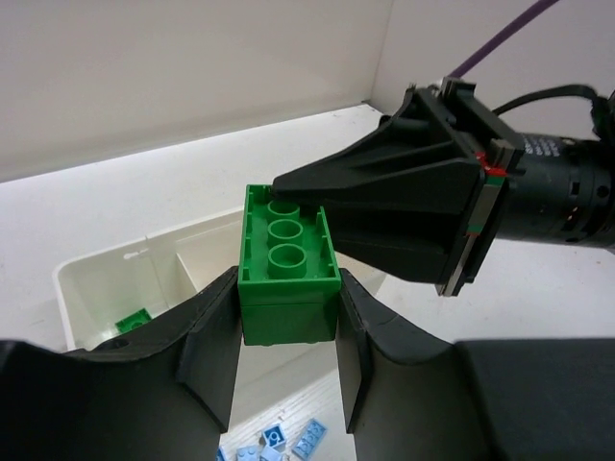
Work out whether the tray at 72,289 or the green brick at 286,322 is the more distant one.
The tray is further.
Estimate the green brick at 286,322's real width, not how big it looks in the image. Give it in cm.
Around 3.1 cm, I'd say.
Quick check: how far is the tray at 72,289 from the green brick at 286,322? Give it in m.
I get 0.277 m.
